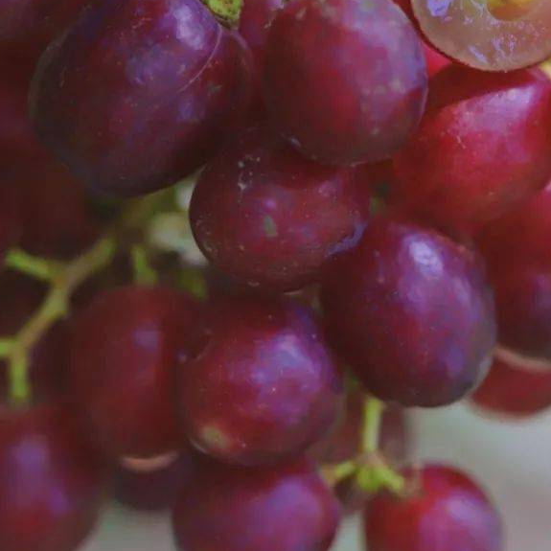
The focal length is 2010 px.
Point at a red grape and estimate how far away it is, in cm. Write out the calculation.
Location: (140, 87)
Opposite edges: (65, 165), (210, 11)
Size in pixels = √((210 − 65)² + (165 − 11)²) = 212 px
True size ≈ 2.2 cm
Depth = focal length × true size ÷ size in pixels = 2010 × 2.2 ÷ 212 = 20.9 cm
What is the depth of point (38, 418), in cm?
25.1
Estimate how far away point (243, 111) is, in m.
0.22
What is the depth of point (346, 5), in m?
0.20
